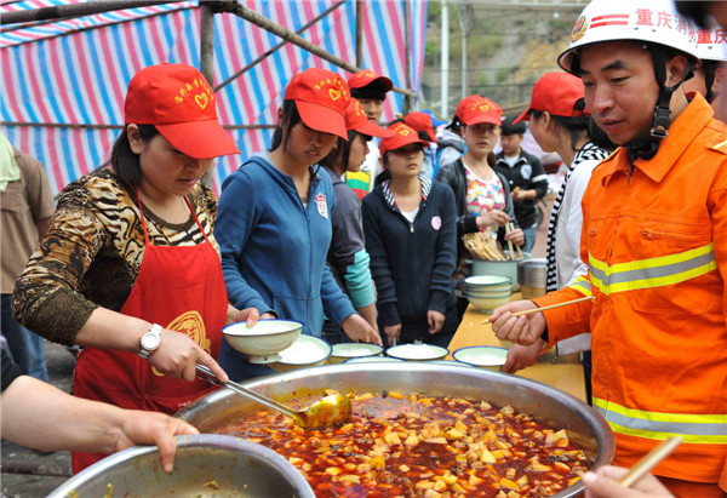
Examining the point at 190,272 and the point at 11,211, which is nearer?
the point at 190,272

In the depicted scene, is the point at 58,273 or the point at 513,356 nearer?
the point at 58,273

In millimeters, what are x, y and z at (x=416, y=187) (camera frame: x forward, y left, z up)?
(4246, -379, 444)

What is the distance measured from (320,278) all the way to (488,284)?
1.21 metres

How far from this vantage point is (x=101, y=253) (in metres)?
1.83

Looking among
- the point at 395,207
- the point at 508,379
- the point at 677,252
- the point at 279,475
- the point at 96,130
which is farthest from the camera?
the point at 96,130

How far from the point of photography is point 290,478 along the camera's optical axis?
1128mm

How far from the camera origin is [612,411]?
1.70 metres

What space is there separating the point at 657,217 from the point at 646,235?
55 mm

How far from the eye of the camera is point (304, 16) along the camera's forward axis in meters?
7.88

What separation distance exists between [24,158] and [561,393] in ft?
14.6

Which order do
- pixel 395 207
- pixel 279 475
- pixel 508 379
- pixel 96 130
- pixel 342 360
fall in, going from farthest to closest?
pixel 96 130 → pixel 395 207 → pixel 342 360 → pixel 508 379 → pixel 279 475

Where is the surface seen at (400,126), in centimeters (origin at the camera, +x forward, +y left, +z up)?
(416, -26, 86)

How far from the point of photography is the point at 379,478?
1.62m

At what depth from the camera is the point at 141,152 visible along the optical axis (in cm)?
194

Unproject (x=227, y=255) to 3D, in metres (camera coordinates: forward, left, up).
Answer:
(2.55, 0.59, -0.03)

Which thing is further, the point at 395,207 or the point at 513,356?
the point at 395,207

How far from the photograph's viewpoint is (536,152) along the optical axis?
19422 mm

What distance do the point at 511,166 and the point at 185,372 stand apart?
5511mm

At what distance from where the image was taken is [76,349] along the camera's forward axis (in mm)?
4383

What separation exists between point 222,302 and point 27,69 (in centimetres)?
689

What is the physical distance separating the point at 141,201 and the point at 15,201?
3.35 meters

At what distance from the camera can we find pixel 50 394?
1.28 m
